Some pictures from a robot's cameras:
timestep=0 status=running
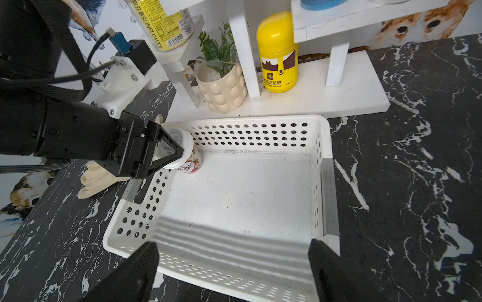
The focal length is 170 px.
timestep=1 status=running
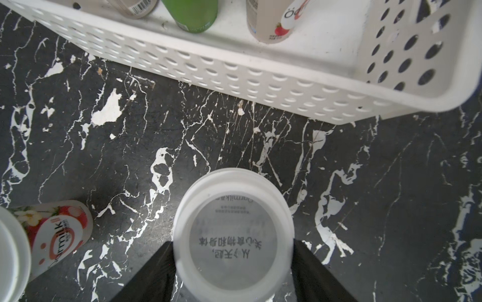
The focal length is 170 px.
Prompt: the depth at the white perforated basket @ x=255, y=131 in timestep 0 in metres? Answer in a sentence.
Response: It's 0.292m away.

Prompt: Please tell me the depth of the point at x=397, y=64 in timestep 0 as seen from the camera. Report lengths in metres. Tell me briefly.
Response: Close to 0.332m.

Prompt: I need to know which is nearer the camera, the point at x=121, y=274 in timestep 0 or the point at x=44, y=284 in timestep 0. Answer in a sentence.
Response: The point at x=121, y=274 in timestep 0 is closer.

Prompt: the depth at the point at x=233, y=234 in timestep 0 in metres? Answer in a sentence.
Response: That's 0.267m.

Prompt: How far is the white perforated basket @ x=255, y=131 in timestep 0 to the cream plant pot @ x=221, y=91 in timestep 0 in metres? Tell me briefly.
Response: approx 0.111m

